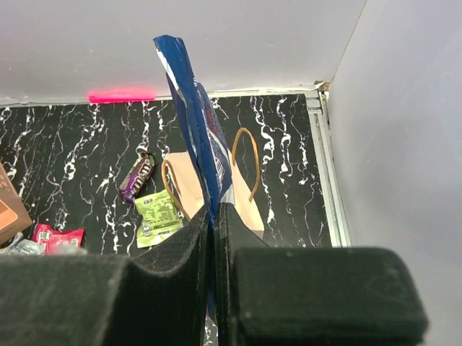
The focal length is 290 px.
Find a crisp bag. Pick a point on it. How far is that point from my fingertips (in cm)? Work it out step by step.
Where the fingertips would meet: at (216, 207), depth ≈ 14.9 cm
Crisp bag: at (199, 125), depth ≈ 11.8 cm
Ahead = object depth - fingertip depth = 11.8 - 14.9 = -3.1 cm
Right of the fingertips ≈ -0.5 cm
Down from the fingertips ≈ -3.8 cm
Distance = √(ahead² + right² + down²) = √((-3.1)² + (-0.5)² + (-3.8)²) = 4.9 cm
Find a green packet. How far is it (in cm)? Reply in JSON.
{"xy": [161, 223], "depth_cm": 54.2}
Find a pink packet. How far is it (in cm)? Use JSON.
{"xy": [45, 236], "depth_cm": 54.2}
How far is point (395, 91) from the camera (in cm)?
39.9
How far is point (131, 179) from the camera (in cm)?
55.7
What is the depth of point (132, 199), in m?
0.564
